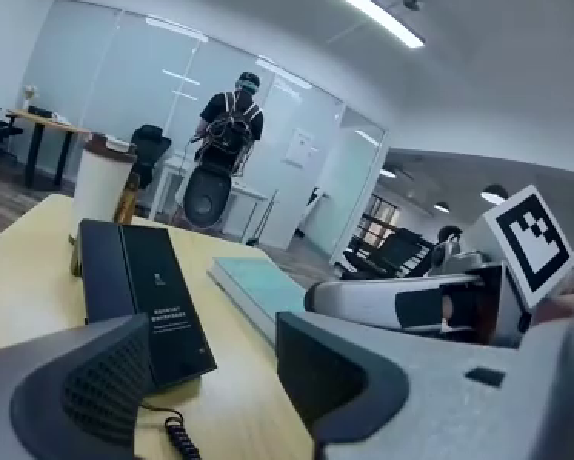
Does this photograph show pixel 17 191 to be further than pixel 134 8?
No

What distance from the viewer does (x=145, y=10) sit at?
1.772 m

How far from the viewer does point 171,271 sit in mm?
255

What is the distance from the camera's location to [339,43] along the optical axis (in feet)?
9.411

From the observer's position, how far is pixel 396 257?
9.755ft

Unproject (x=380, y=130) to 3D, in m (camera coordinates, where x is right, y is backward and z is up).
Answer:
(1.601, -3.706, 1.570)

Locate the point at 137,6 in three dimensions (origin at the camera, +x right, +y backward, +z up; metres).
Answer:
(-1.629, -1.713, 2.825)

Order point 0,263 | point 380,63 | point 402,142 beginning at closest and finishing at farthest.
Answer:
point 0,263 < point 380,63 < point 402,142

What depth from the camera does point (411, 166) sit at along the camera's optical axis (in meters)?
5.307

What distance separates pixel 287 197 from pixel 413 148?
2.110 metres

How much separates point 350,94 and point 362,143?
81.1cm

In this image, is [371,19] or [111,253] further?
[371,19]

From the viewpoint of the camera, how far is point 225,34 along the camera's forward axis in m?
2.302

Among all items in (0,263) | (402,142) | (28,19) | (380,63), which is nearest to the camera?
(0,263)

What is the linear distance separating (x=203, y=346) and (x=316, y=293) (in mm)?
158

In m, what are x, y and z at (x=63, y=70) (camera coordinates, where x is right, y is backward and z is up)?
(-2.568, -1.548, 1.980)

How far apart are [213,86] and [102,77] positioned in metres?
1.420

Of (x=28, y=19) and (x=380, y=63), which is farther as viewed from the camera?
(x=380, y=63)

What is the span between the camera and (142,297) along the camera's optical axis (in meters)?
0.203

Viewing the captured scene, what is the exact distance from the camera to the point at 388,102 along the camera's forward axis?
350.4cm

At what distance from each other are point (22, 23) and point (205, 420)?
395.9cm

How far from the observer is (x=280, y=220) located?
341.4 cm

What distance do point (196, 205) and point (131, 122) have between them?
1.840 metres
